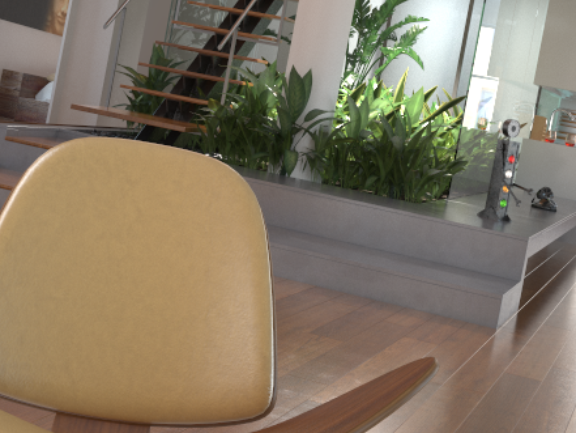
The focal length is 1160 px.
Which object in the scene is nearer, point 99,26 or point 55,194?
point 55,194

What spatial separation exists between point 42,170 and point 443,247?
12.8 feet

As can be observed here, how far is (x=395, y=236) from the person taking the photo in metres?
5.89

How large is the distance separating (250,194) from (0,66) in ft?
30.1

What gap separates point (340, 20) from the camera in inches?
262

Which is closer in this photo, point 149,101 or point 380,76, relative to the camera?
point 149,101

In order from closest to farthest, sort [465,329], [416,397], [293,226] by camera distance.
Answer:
[416,397] → [465,329] → [293,226]

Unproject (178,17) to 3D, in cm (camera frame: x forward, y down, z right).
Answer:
(822, -142, -78)

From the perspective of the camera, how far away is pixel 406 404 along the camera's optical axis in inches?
141

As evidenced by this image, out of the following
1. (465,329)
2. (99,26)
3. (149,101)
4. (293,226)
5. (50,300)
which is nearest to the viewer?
(50,300)

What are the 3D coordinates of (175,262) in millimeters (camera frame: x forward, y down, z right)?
(2118, 81, -202)

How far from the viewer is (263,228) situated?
84.3 inches

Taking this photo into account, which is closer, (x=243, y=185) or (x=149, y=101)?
(x=243, y=185)

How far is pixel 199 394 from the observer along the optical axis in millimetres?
2013

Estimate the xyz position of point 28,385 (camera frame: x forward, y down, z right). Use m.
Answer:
(1.98, 0.28, -0.43)

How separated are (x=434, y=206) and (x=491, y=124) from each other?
193 cm

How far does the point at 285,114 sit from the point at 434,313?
5.68 feet

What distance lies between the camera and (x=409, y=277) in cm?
527

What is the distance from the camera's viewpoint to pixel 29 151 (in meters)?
6.55

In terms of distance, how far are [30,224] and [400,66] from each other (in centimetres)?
910

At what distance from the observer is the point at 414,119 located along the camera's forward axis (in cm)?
762

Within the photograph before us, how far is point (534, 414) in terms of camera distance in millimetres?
3760

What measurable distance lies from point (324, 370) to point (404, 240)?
214 cm
